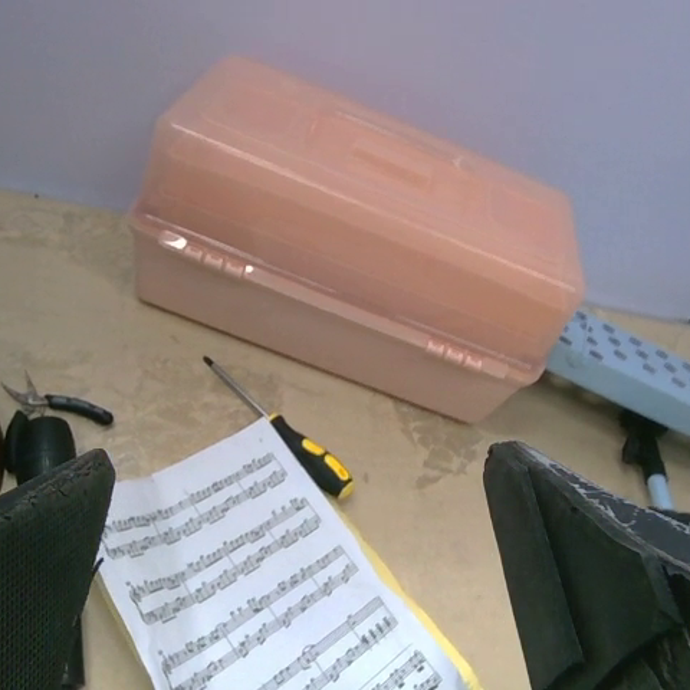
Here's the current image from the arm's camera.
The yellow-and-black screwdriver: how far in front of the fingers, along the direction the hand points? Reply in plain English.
Roughly 20.4 cm ahead of the tips.
